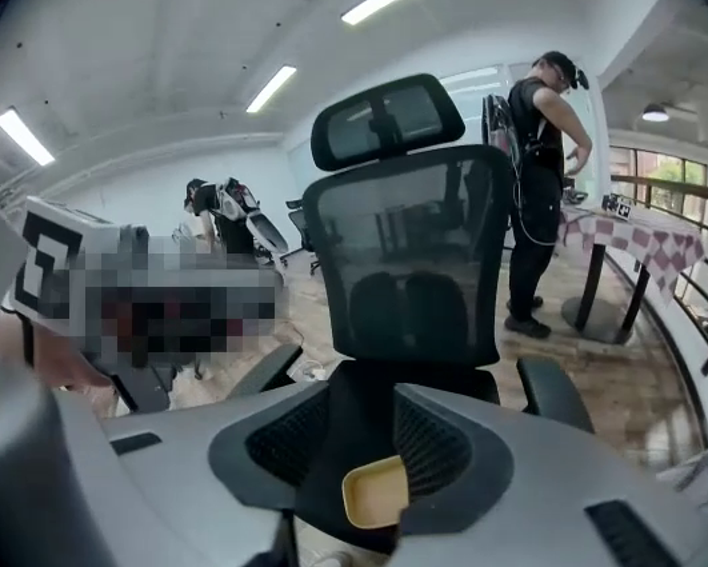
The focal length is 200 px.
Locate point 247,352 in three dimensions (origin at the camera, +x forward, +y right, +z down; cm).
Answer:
(172.5, -99.9, 63.8)

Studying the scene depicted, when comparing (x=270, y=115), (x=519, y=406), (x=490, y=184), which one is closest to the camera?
(x=490, y=184)

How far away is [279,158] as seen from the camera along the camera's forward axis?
4.11 meters

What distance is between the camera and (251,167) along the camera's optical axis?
375.8 centimetres

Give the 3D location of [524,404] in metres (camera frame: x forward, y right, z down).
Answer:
(0.663, 0.778, 0.559)

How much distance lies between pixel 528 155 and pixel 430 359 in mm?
966

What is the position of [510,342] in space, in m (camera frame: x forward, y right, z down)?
(1.009, 0.947, 0.356)

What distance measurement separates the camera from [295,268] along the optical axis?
3717mm

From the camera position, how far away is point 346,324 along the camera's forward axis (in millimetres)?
605

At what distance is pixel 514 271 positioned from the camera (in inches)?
38.17

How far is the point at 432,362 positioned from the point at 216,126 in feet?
16.16

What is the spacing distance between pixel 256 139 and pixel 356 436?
5.07 meters

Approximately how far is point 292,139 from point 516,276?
4725 mm

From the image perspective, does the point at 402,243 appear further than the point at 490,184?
Yes

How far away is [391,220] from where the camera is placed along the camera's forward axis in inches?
18.27

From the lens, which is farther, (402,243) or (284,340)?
(284,340)

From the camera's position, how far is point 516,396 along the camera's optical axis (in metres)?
0.72

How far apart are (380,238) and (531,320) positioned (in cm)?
121.4

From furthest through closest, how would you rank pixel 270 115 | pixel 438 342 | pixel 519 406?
pixel 270 115 > pixel 519 406 > pixel 438 342

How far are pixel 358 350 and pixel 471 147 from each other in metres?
0.63

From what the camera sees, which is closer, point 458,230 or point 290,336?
point 458,230

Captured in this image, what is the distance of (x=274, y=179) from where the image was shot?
411.7cm

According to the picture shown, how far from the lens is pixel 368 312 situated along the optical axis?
1.845 feet
